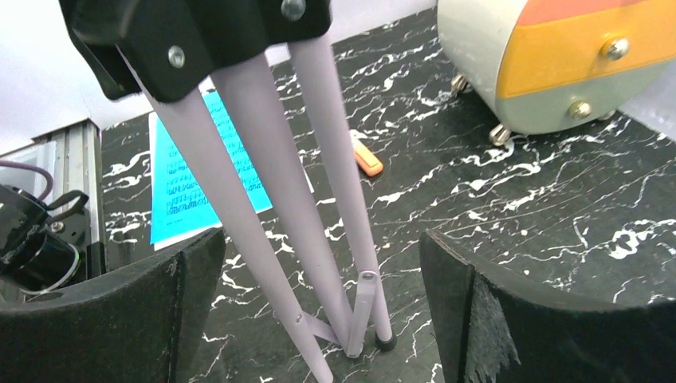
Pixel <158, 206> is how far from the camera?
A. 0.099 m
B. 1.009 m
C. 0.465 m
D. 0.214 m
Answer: C.
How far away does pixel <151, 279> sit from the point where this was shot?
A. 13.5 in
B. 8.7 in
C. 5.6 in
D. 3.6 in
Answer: D.
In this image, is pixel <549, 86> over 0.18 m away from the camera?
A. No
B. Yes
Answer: B.
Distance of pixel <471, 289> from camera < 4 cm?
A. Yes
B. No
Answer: B.
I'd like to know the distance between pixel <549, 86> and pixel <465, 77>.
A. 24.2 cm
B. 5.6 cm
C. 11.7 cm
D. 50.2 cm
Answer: C.
